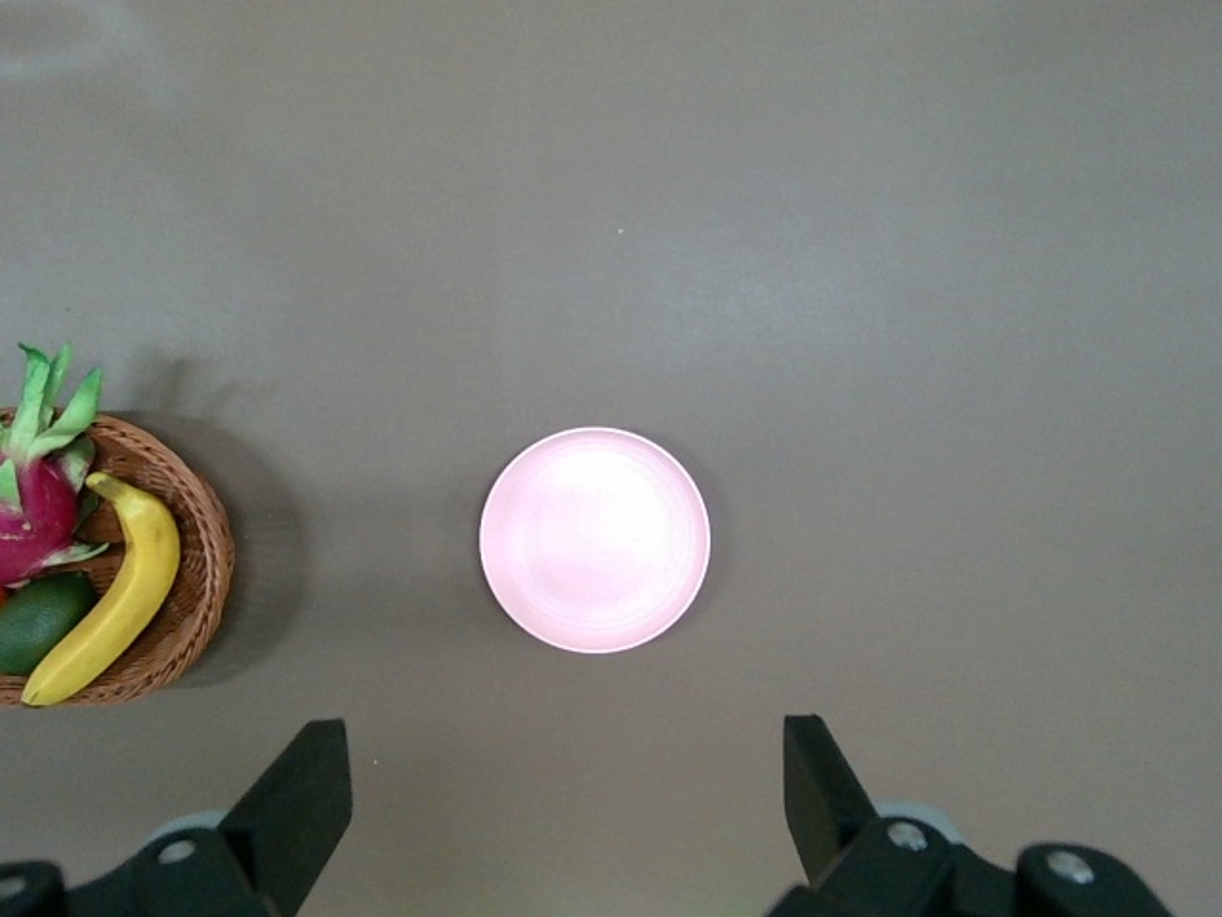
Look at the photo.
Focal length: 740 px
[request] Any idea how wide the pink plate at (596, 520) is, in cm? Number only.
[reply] 19.5
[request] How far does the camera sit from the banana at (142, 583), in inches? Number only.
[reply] 23.6
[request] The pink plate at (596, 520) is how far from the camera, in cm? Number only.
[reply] 63.8
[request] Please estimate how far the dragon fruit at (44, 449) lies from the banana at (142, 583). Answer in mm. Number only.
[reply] 127
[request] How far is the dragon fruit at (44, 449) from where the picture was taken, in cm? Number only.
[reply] 54.7
